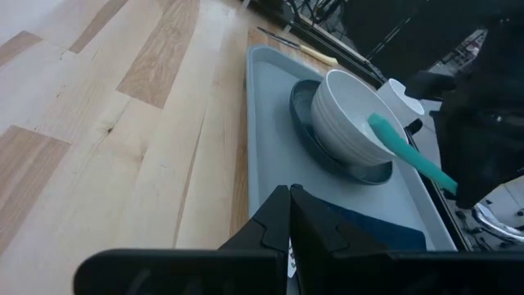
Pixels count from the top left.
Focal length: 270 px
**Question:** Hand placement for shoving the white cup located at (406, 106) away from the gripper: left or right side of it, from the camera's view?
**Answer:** left

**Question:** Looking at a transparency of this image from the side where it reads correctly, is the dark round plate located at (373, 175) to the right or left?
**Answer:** right

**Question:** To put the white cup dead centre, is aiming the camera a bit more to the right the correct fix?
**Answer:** yes

